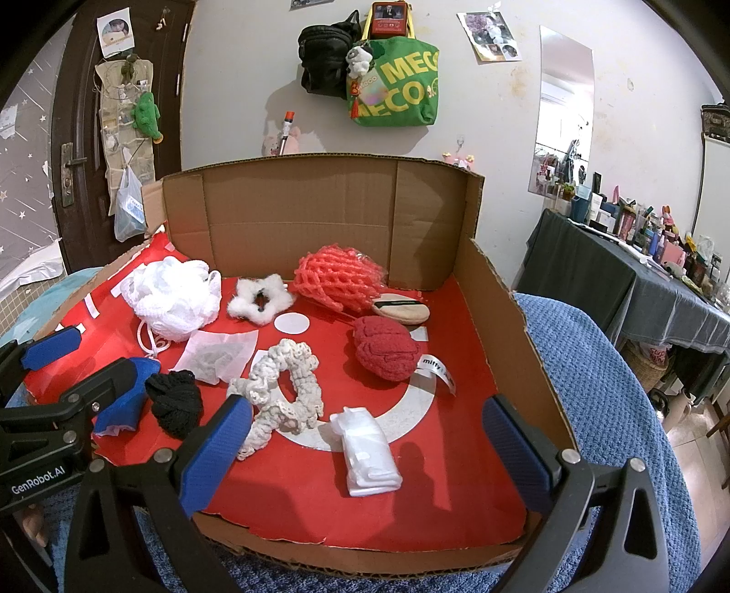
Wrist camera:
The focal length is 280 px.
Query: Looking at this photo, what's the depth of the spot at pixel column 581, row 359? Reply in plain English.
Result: The distance from the camera to the spot at pixel column 581, row 359 is 0.220 m.
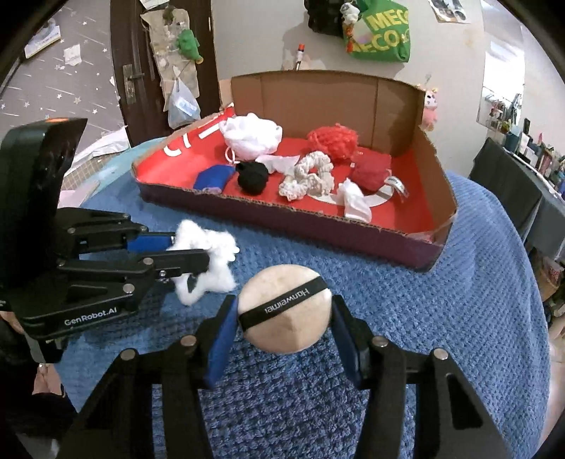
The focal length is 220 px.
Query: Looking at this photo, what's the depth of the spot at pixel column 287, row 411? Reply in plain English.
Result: The distance from the camera to the spot at pixel column 287, row 411 is 0.100 m.
